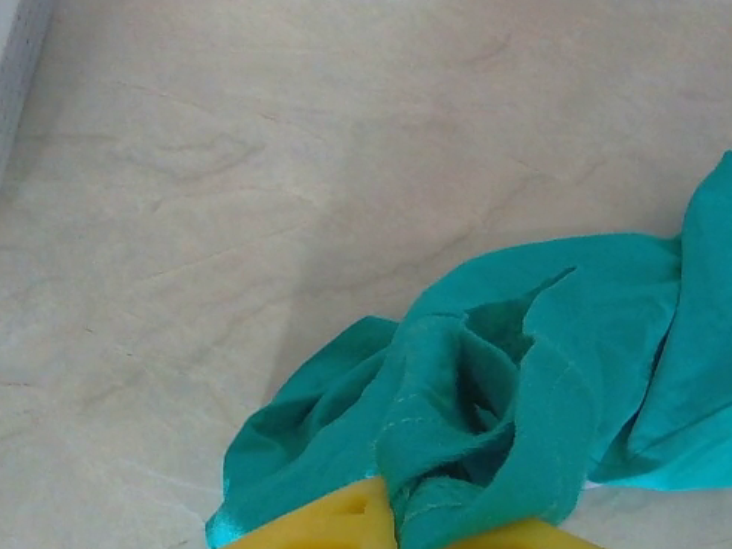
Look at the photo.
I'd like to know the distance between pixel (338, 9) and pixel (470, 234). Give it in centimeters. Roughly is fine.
Measured in 3D, the distance from pixel (338, 9) to pixel (470, 234) is 23 cm.

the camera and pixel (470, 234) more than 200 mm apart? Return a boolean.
true

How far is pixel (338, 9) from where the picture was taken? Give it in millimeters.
The range from the camera to pixel (338, 9) is 484 mm.

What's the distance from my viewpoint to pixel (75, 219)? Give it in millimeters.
The distance between the lens and pixel (75, 219) is 367 mm.

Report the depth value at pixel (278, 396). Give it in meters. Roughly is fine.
Pixel (278, 396) sits 0.29 m from the camera.

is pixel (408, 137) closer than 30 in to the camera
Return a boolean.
true

